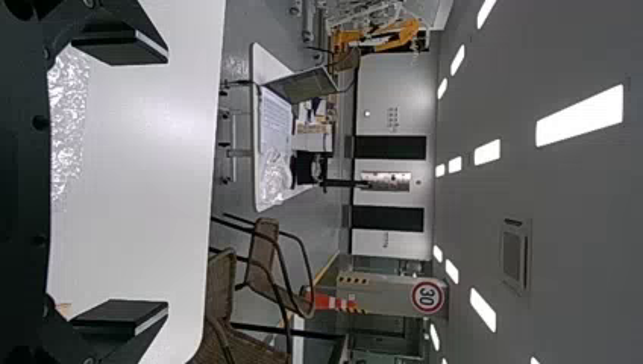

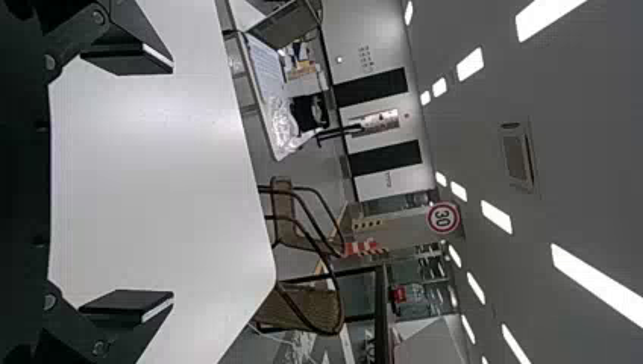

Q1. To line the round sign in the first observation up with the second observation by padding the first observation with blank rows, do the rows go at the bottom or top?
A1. bottom

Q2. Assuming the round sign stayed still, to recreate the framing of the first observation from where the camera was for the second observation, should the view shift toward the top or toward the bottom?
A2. toward the top

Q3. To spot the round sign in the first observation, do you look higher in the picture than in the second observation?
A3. no

